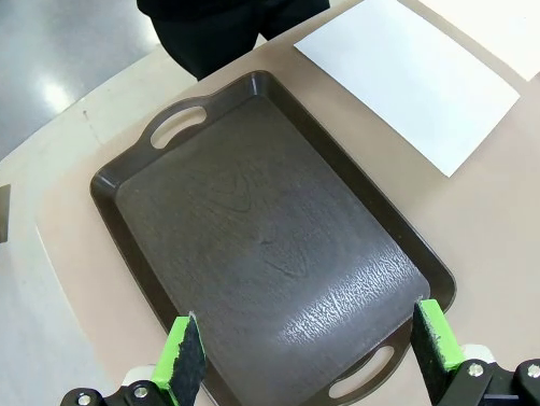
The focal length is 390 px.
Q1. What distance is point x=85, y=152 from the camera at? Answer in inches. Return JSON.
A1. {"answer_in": 62.8}

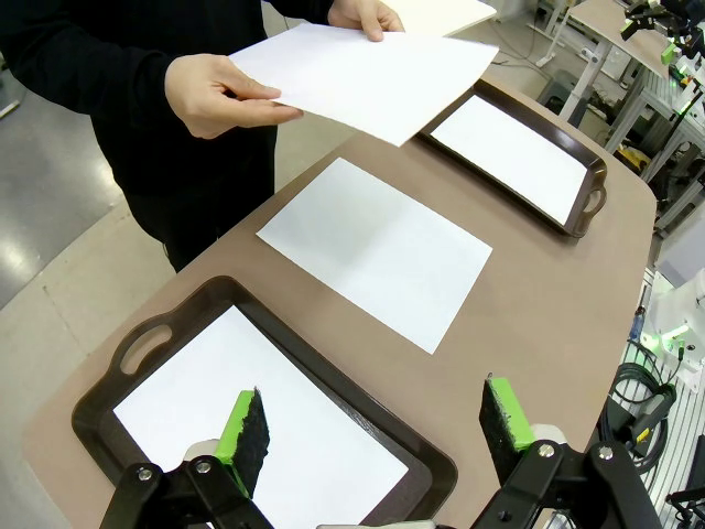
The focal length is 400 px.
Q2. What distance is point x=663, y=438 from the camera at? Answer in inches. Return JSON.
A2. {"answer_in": 22.8}

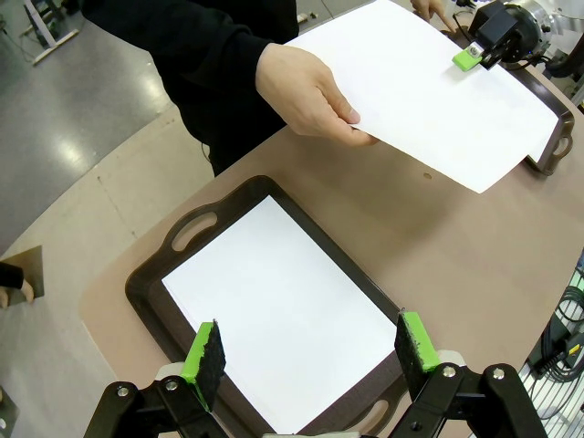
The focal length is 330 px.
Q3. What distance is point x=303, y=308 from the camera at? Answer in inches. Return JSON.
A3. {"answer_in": 18.3}

